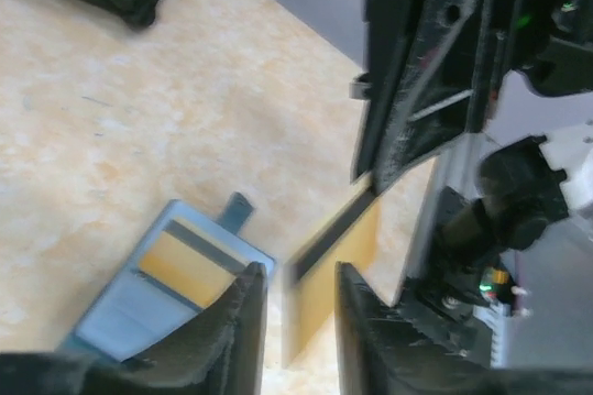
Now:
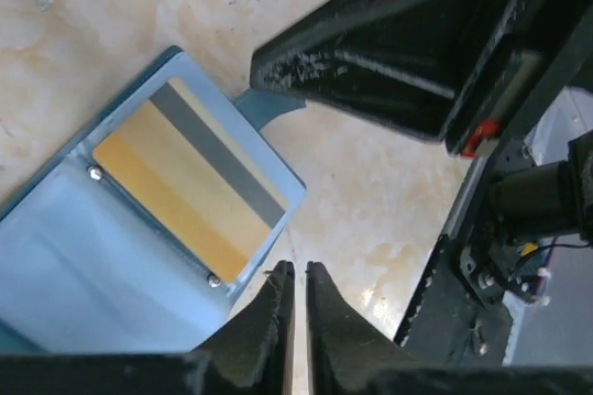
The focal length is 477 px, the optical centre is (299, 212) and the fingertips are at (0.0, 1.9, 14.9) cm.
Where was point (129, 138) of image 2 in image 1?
[156, 253]
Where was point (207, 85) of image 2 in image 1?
[198, 216]
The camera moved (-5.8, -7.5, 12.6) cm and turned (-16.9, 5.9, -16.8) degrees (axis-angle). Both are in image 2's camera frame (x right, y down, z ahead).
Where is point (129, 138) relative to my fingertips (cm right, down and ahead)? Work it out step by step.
Same point in image 1: (156, 253)
Lens distortion: small
Corrected for the turn = (156, 253) rotated by (16.9, -5.9, 16.8) degrees = (110, 57)
Disparity in y = 57 - 138 = -81 px
Pixels from centre = 57 - 212 = -155 px
Depth = (focal length × move down - pixels from centre × move ahead) / disparity = (477 × (-7.5) - (-155) × 12.6) / (-81) = (-3577.5 - (-1953)) / (-81) = -1624.5 / (-81) = 20.1 cm
Right of the camera = (x - centre x) × depth / focal length = (129 - 299) × 20.1 / 477 = -7.2 cm
Down from the camera = (y - centre y) × depth / focal length = (138 - 212) × 20.1 / 477 = -3.1 cm
Offset = (right, down, depth) - fingertips = (-7.2, -3.1, 20.1) - (0.0, 1.9, 14.9) = (-7.2, -5.0, 5.2) cm
Between the fingers? no
